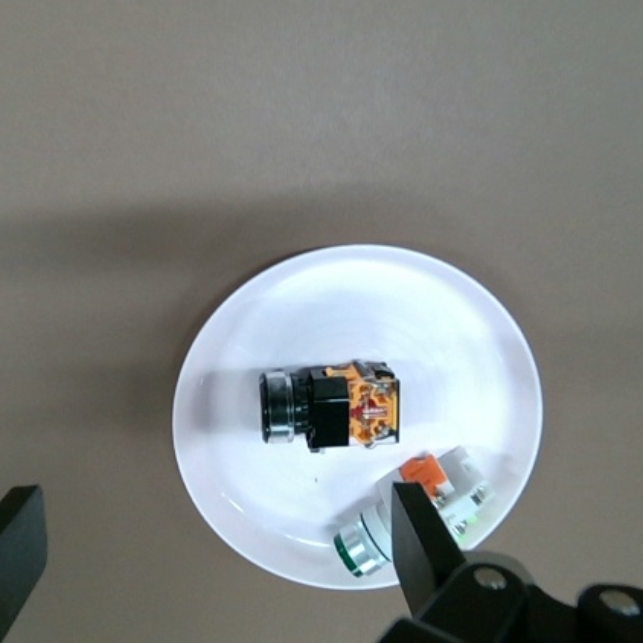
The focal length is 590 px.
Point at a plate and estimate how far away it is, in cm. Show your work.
Location: (329, 307)
Endpoints: (191, 494), (522, 335)
Apparent span = √((522 − 191)² + (494 − 335)²) = 367 px
True span ≈ 18.7 cm
Depth = focal length × true span / apparent span = 590 × 18.7 / 367 = 30.1 cm
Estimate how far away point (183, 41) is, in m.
0.278
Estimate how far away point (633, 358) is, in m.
0.309
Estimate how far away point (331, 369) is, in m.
0.300
